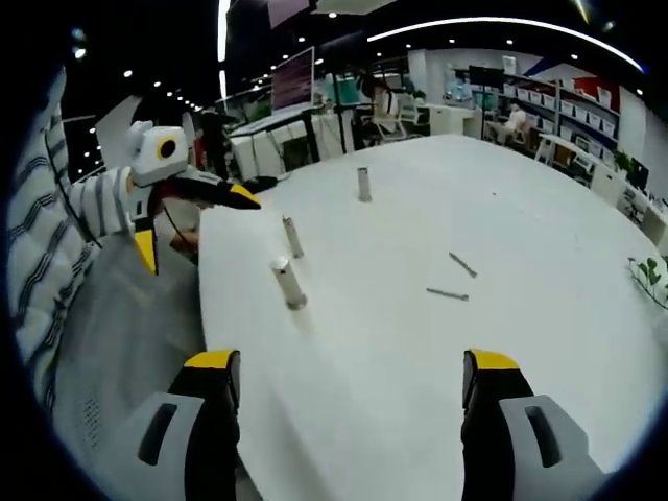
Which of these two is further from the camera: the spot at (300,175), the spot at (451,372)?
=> The spot at (300,175)
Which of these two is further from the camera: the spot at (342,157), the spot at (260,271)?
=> The spot at (342,157)
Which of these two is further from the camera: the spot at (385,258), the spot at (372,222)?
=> The spot at (372,222)
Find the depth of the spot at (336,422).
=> 5.9 inches
